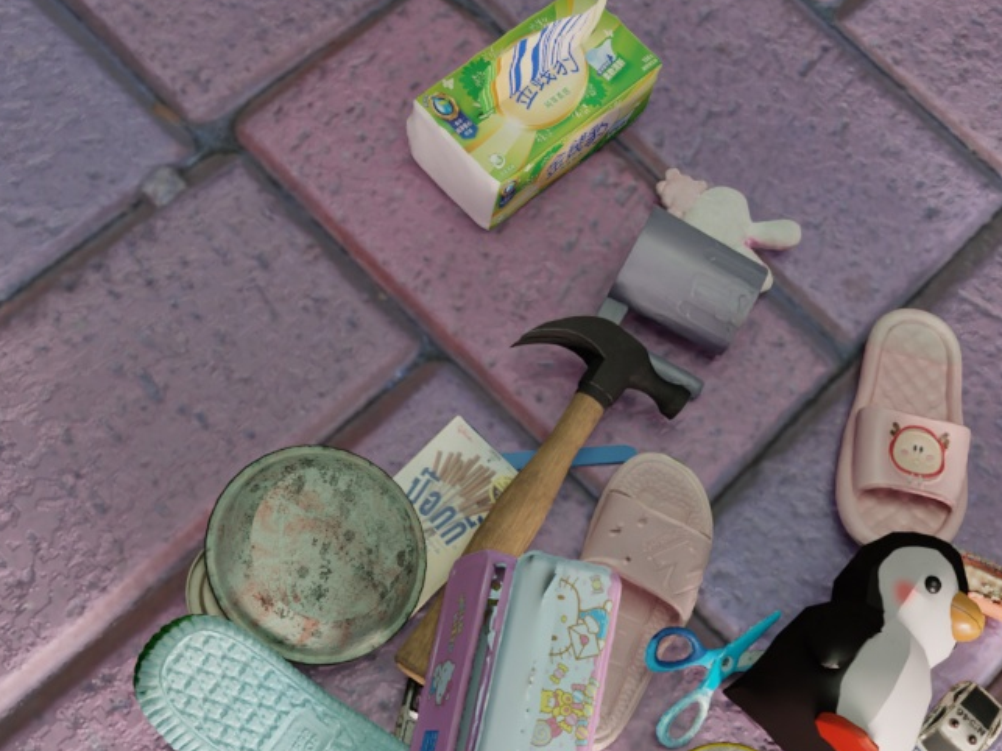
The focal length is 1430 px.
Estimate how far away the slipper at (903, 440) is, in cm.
113.4
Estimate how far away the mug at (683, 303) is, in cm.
113.5
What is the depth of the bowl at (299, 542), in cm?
98.5
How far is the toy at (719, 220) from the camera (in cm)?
118.3
